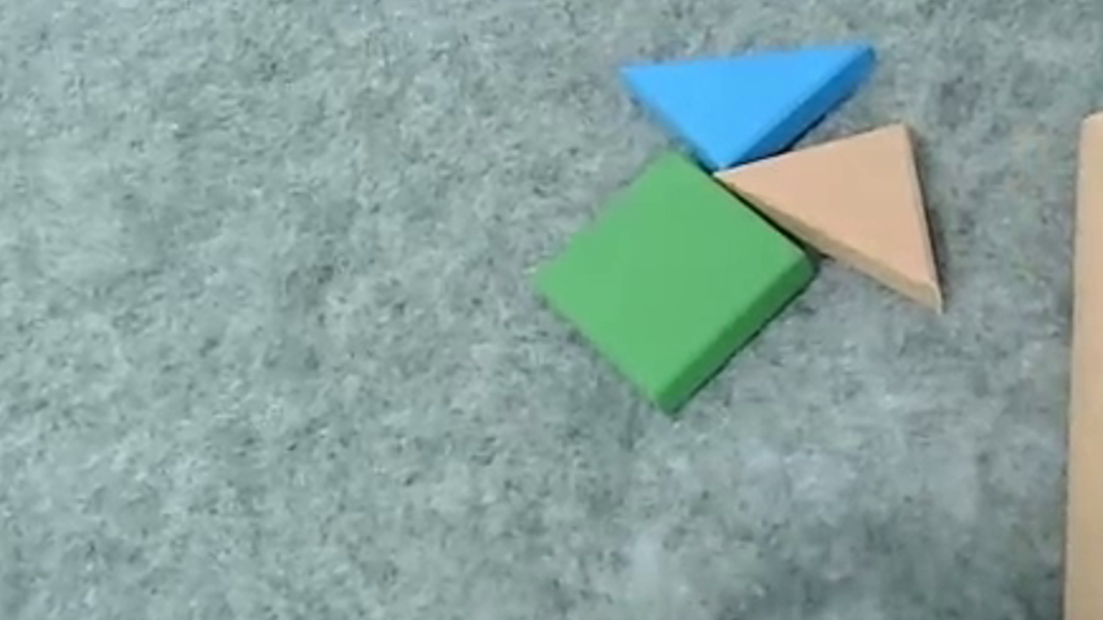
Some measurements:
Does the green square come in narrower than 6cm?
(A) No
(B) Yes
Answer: B
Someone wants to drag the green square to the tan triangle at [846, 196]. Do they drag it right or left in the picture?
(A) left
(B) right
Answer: B
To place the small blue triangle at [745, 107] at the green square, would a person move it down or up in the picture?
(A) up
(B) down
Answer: B
